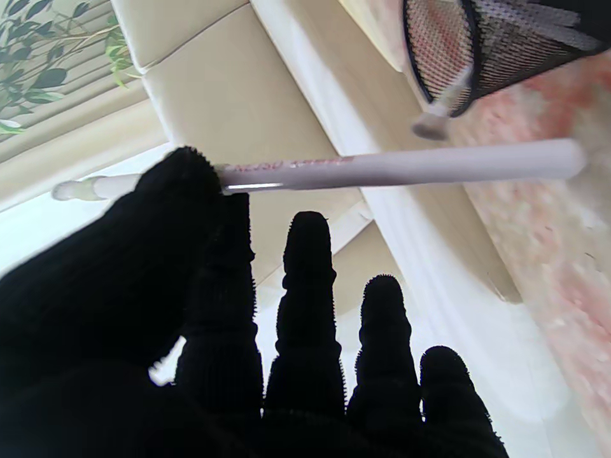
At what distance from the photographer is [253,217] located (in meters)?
0.49

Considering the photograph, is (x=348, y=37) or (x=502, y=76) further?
(x=348, y=37)

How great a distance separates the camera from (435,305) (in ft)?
1.50

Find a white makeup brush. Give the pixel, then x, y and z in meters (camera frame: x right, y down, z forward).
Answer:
(387, 170), at (0.025, -0.018, 0.109)

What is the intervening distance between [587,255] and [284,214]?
330 millimetres

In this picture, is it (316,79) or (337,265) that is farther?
(316,79)

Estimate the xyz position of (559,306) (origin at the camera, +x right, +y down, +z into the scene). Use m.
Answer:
(0.269, 0.083, 0.377)

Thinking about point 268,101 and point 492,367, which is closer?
point 492,367

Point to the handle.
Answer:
(286, 164)

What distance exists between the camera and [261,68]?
559mm

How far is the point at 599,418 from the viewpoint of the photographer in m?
0.38

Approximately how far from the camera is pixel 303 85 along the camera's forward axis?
541mm

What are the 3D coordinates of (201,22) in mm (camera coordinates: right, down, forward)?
(-176, -347, 580)

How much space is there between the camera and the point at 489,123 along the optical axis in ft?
1.22

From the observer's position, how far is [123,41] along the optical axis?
1.913ft

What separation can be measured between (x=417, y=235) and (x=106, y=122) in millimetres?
508

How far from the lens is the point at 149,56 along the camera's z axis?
0.56 metres

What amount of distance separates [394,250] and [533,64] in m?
0.29

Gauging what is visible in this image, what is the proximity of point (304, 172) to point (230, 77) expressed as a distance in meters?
0.51
